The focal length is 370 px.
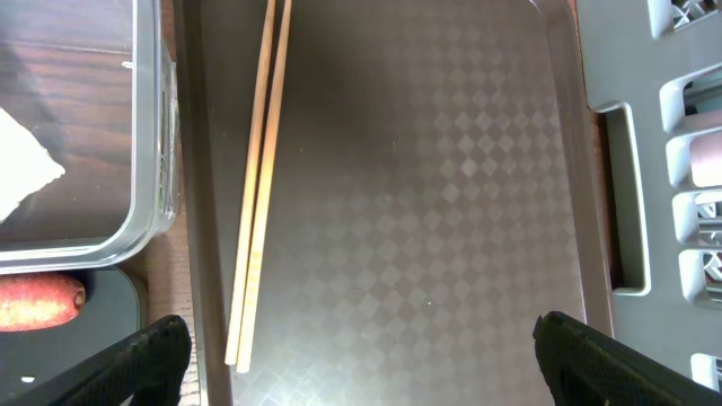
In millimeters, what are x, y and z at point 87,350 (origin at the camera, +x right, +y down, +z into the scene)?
(-151, 81, 199)

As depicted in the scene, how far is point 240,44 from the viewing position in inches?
9.27

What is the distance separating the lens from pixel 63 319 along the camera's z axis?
0.603 feet

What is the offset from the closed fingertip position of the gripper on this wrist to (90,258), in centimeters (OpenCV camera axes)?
(-10.0, -1.3, 3.9)

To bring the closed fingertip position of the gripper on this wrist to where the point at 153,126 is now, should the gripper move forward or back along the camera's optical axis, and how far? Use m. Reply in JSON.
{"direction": "forward", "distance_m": 0.038}

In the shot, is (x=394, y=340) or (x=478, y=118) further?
(x=478, y=118)

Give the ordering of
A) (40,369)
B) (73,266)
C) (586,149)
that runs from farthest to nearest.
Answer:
(586,149), (40,369), (73,266)

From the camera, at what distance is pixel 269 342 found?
22.6cm

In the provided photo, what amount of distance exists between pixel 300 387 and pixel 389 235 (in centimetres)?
11.3

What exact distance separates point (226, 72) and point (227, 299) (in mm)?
142

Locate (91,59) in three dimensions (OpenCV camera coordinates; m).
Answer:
(-0.160, -0.085, 0.214)

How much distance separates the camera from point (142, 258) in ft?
0.695

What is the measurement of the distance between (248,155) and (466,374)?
0.703ft

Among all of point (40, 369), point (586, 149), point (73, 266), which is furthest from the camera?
point (586, 149)

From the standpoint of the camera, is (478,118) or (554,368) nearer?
(554,368)

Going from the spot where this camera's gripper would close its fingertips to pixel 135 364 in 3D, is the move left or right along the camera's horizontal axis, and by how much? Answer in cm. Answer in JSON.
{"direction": "left", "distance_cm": 4.5}

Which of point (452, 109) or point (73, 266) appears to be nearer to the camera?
point (73, 266)

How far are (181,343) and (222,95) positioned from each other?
6.99 inches

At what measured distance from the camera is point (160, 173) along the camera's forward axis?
0.141 m

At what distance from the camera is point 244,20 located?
23.7 cm

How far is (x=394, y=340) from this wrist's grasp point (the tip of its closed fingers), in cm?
16.6

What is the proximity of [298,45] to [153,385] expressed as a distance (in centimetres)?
22.2

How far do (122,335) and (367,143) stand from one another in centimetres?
18.7

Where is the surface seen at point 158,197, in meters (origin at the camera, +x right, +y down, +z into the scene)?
(-0.077, -0.002, 0.137)

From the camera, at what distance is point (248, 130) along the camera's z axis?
233mm

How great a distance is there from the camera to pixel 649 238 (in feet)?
0.946

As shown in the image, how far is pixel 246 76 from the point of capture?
0.235 meters
